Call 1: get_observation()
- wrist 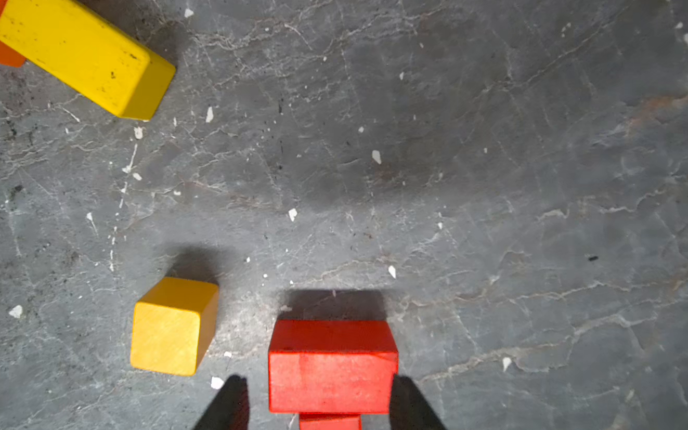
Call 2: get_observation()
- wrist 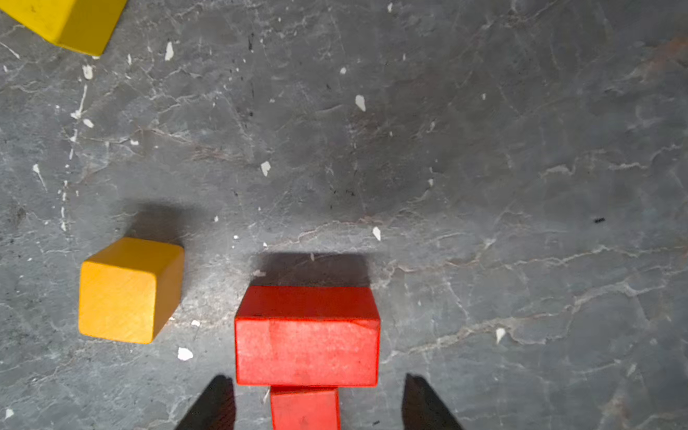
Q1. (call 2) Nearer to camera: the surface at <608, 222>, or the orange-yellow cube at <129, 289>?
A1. Looks like the orange-yellow cube at <129, 289>.

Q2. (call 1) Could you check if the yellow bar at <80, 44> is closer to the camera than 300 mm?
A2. Yep

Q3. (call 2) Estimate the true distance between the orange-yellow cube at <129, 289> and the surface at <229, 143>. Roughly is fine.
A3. It's about 68 mm.

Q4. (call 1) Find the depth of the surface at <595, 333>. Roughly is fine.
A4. Somewhere near 199 mm.

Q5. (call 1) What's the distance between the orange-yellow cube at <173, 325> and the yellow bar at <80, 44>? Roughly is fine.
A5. Estimated: 115 mm.

